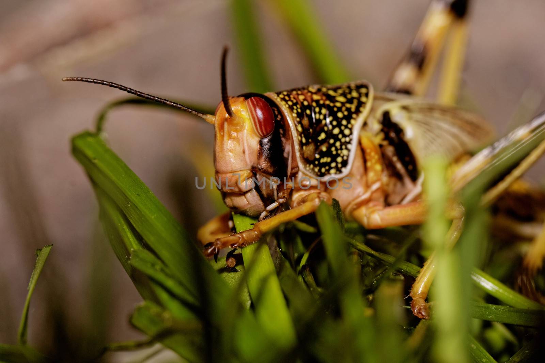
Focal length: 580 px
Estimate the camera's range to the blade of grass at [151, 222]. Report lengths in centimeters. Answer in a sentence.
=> The blade of grass at [151, 222] appears at a camera distance of 3.6 centimeters.
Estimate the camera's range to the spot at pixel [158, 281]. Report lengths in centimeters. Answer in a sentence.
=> The spot at pixel [158, 281] appears at a camera distance of 3.5 centimeters.
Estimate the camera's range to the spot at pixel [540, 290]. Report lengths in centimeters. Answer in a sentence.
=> The spot at pixel [540, 290] appears at a camera distance of 4.7 centimeters.
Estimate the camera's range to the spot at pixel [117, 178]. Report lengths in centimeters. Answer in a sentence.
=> The spot at pixel [117, 178] appears at a camera distance of 3.9 centimeters.
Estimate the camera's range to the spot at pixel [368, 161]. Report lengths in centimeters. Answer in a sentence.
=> The spot at pixel [368, 161] appears at a camera distance of 5.1 centimeters.
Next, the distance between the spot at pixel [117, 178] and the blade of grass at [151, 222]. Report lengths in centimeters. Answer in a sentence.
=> In the real scene, the spot at pixel [117, 178] and the blade of grass at [151, 222] are separated by 0.5 centimeters, point to point.
